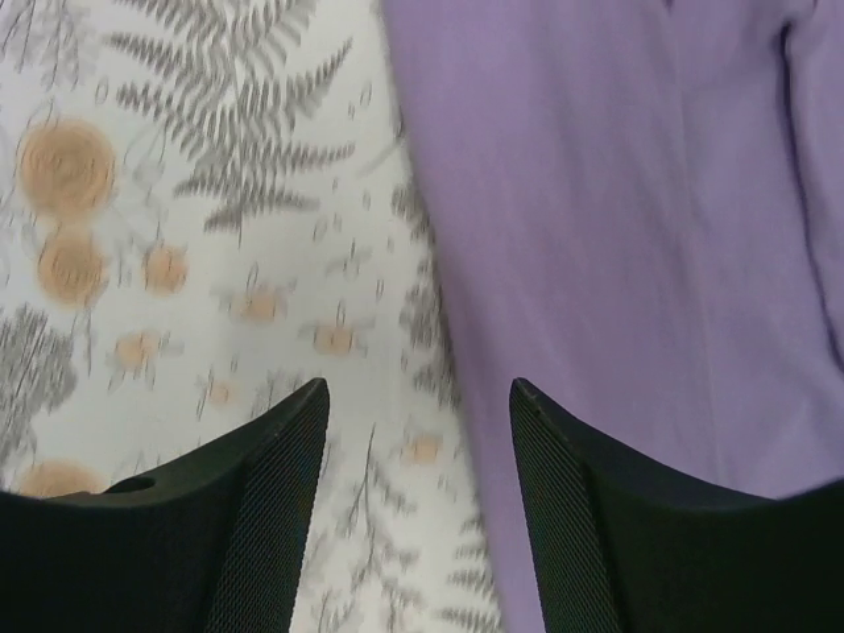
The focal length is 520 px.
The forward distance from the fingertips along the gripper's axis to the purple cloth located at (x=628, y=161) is 112 millimeters.
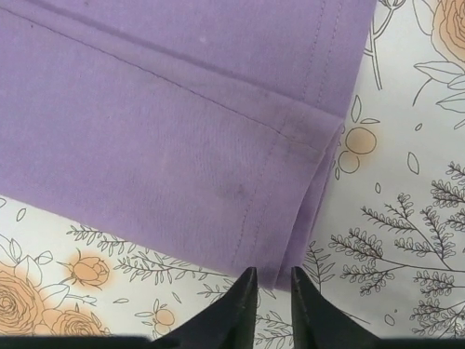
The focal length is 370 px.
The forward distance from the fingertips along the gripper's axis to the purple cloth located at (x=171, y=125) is 53 millimeters.
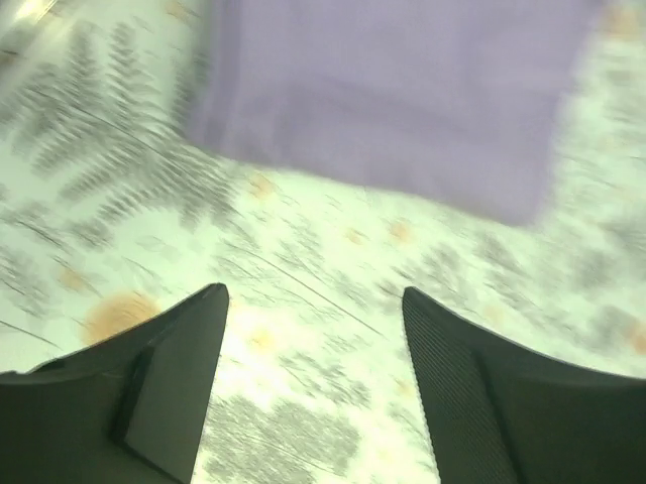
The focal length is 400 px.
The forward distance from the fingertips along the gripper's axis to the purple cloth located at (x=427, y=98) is 177 millimeters.
